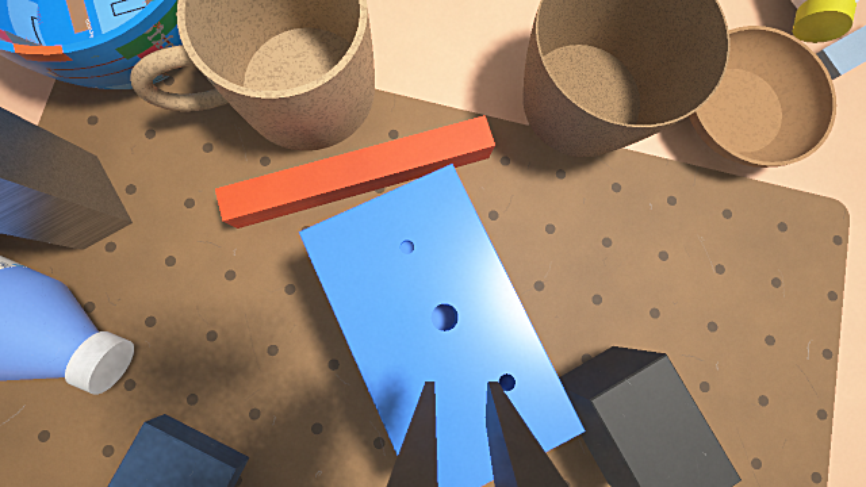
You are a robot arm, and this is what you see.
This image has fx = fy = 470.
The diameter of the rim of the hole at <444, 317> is 1.3 cm.
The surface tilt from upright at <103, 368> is 1°.
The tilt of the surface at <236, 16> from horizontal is 88°.
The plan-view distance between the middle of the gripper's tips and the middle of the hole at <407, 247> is 5.9 cm.
